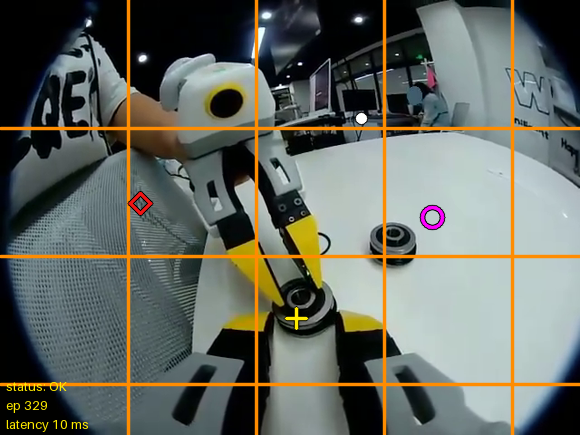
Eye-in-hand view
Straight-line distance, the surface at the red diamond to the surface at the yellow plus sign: 0.225m.
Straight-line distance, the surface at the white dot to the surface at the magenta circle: 2.266m.
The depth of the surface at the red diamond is 0.178m.
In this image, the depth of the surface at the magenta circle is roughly 0.187m.
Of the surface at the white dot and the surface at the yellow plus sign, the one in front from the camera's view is the surface at the yellow plus sign.
